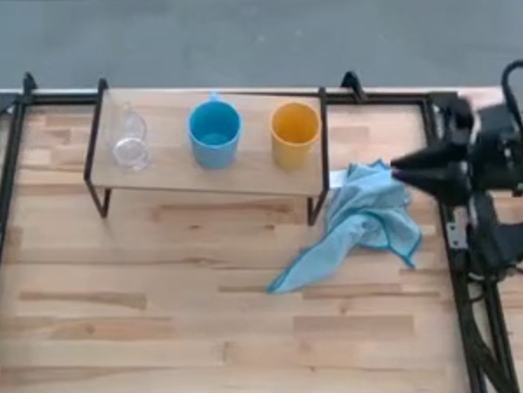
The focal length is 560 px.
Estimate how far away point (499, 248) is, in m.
0.887
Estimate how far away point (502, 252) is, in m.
0.882
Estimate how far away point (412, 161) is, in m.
0.651
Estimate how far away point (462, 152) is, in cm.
64.6
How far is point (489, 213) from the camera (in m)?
0.559
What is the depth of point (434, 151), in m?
0.641
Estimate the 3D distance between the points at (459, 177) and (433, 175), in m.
0.031
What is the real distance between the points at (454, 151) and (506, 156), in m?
0.087
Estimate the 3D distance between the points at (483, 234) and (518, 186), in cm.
8.1
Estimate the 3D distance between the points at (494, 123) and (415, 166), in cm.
11.0
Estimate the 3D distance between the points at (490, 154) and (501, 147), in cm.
2.5
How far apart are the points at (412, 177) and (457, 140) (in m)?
0.068
